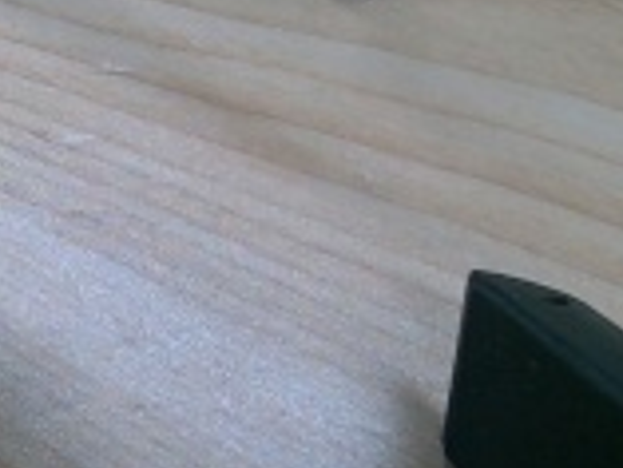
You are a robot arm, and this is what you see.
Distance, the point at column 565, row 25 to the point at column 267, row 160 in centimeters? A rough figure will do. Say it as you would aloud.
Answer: six centimetres
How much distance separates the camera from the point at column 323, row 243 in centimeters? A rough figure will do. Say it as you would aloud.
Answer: twelve centimetres
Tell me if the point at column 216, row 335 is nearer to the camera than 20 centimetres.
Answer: yes
